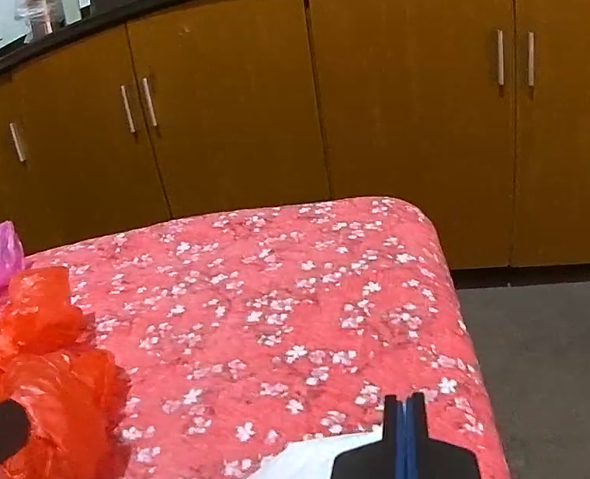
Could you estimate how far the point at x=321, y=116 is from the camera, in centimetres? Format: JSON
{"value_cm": 93.0}
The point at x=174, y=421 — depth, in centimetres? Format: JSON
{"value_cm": 22.9}
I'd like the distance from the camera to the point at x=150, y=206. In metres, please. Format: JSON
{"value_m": 1.102}
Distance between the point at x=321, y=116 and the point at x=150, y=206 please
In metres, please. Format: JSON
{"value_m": 0.457}
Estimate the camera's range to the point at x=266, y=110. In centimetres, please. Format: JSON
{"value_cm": 94.3}
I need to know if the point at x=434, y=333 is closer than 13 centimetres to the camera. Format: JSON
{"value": false}
